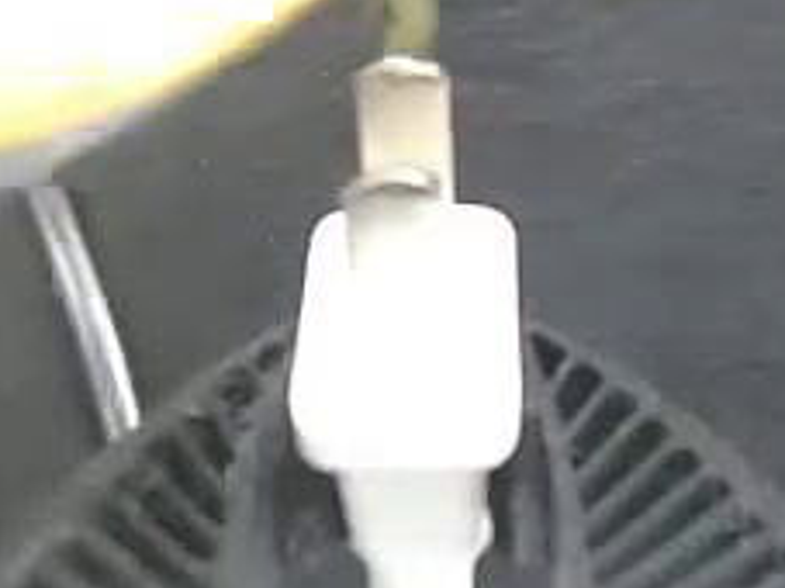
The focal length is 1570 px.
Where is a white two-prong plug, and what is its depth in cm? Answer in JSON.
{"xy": [399, 323], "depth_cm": 11.1}
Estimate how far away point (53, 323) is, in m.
0.177
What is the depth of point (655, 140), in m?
0.195
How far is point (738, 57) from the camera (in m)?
0.199
